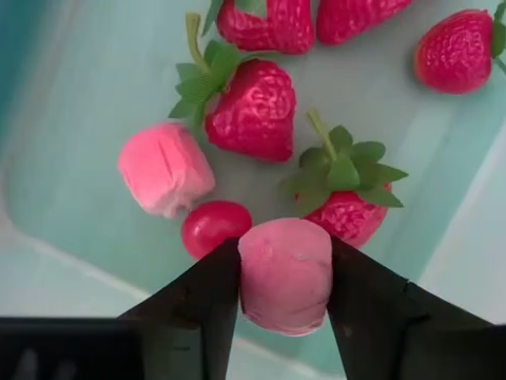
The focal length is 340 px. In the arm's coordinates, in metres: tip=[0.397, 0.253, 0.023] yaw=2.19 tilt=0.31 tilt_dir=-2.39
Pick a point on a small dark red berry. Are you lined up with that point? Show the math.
Small dark red berry: at (215, 226)
Going straight down, the gripper lands at: (283, 253)
Error right in the image ≈ -0.022 m
Error up in the image ≈ 0.008 m
Image right, in the arm's axes = (cos(yaw), sin(yaw)) = (cos(2.19), sin(2.19)) = (-0.580, 0.814)
Image up, in the arm's axes = (-sin(yaw), cos(yaw)) = (-0.814, -0.580)
Move = error right · image right + error up · image up = -0.022 · (-0.580, 0.814) + 0.008 · (-0.814, -0.580) = (0.006, -0.023) m
Goal = tip + move = (0.397, 0.253) + (0.006, -0.023) = (0.403, 0.230) m
Distance to move = √(0.006² + (-0.023)²) = 0.024 m
Lined up (within 0.02 m)? 0.024 ≥ 0.02, so no
